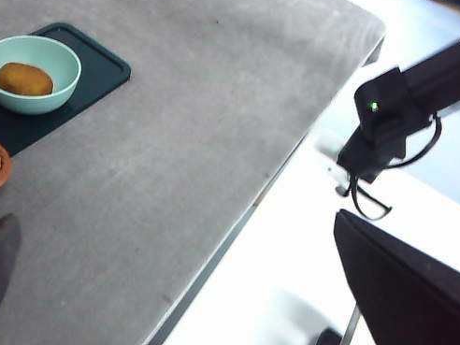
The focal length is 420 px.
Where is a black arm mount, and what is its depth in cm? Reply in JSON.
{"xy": [397, 102], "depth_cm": 50.6}
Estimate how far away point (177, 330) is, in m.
0.412
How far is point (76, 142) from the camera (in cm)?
54.2
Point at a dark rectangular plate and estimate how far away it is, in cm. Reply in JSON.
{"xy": [107, 71], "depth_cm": 64.3}
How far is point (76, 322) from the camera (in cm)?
39.6
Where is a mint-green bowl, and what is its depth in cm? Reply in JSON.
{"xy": [44, 52], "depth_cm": 58.5}
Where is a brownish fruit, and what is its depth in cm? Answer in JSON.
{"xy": [21, 79], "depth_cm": 52.8}
